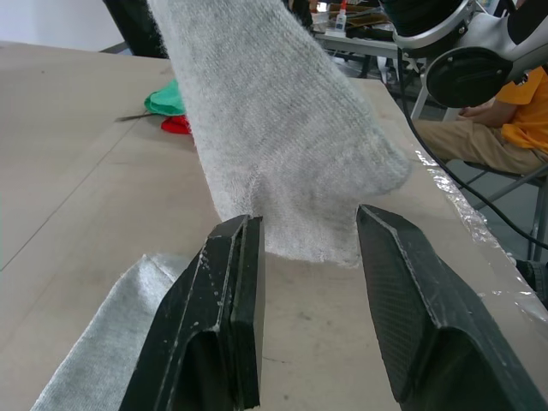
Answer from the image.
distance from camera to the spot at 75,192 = 32.5 cm
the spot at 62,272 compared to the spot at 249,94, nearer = the spot at 249,94
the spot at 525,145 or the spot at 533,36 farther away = the spot at 525,145
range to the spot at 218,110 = 11.1 cm
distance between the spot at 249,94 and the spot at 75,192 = 29.2 cm
